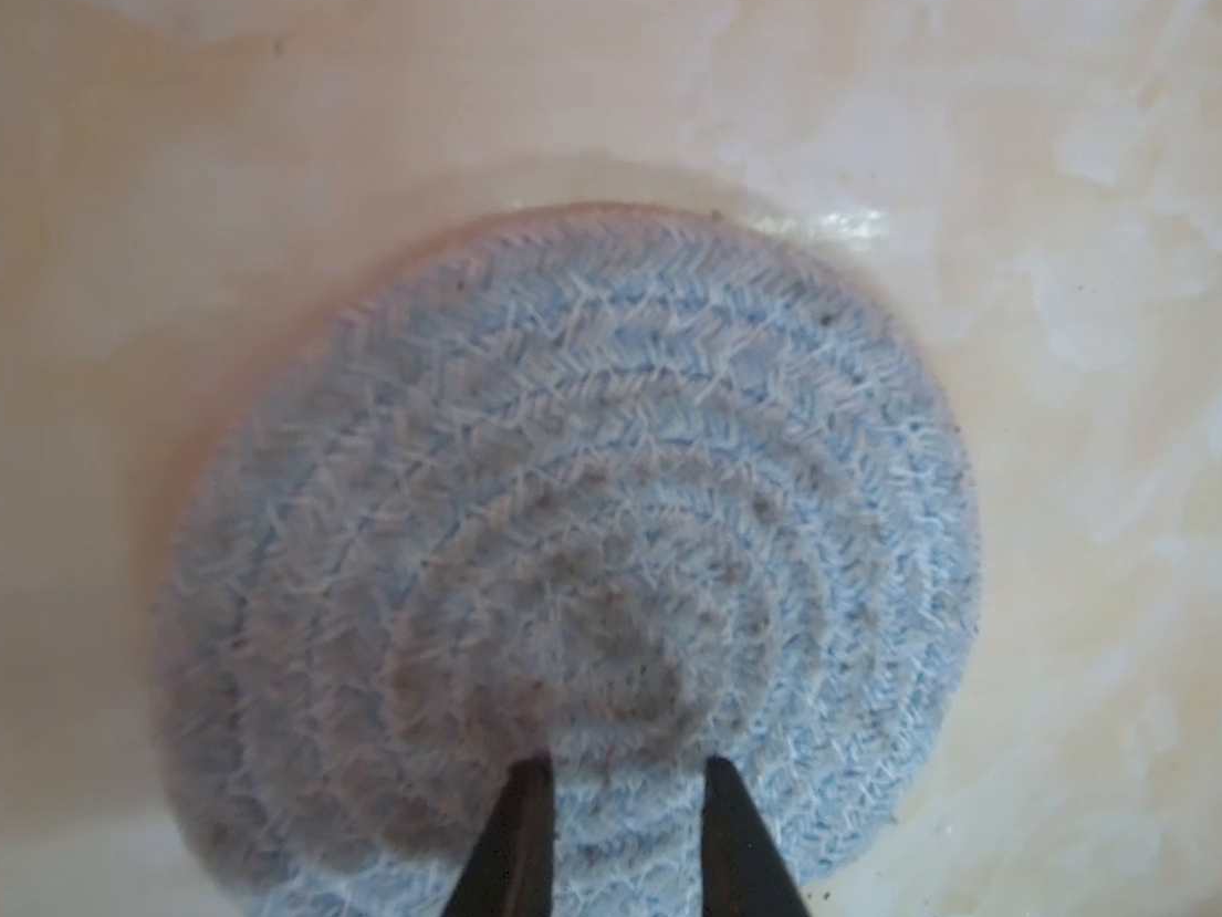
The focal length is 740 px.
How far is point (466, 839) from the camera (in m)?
0.097
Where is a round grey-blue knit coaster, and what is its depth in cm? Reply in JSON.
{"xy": [580, 466], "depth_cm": 8.8}
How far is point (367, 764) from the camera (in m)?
0.091
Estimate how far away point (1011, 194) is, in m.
0.101
